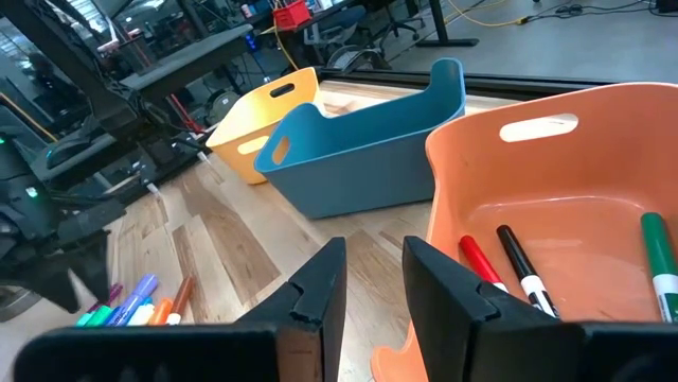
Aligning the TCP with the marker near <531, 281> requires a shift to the right.
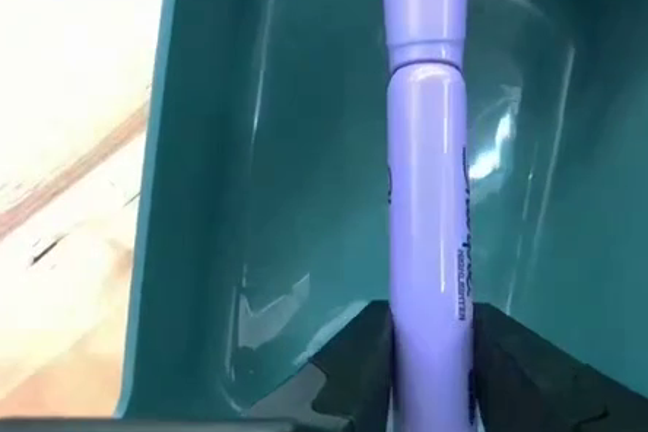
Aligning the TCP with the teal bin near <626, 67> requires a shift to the right.
